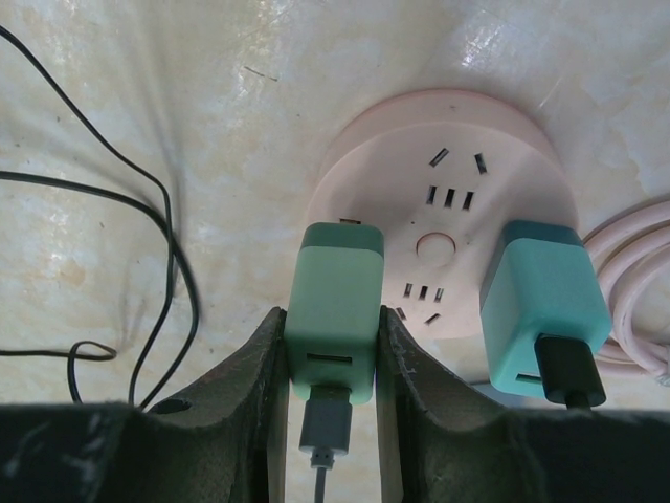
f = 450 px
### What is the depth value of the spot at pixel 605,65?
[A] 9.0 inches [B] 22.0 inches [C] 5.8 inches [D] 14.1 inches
C

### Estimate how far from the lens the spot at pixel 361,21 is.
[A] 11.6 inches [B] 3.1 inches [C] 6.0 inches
C

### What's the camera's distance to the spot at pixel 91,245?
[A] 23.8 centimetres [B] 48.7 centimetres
A

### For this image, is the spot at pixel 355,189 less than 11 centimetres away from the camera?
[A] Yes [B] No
B

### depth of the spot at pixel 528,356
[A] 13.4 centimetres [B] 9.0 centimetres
A

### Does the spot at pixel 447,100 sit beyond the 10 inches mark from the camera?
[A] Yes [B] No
B

